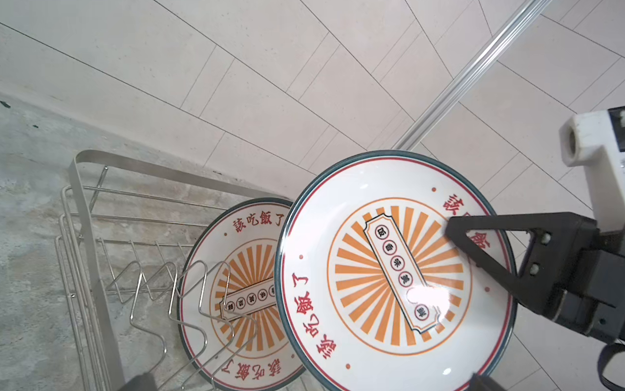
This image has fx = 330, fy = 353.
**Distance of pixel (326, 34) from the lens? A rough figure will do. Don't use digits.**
sixty centimetres

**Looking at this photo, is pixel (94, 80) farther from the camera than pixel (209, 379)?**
yes

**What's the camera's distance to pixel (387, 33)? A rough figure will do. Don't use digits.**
sixty-four centimetres

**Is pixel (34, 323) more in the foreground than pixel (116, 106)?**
yes

